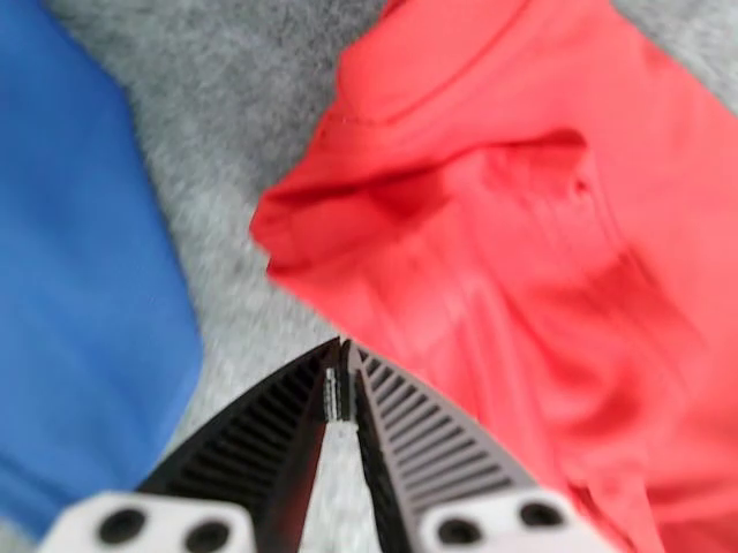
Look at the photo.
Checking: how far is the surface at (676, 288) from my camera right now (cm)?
Roughly 16.6cm.
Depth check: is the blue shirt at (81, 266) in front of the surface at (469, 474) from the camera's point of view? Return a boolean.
False
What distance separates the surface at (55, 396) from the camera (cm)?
Around 17.1cm.
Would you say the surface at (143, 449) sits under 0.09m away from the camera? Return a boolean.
False
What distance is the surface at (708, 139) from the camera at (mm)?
Maybe 150mm.
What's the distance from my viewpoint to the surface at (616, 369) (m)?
It's 0.170m away.
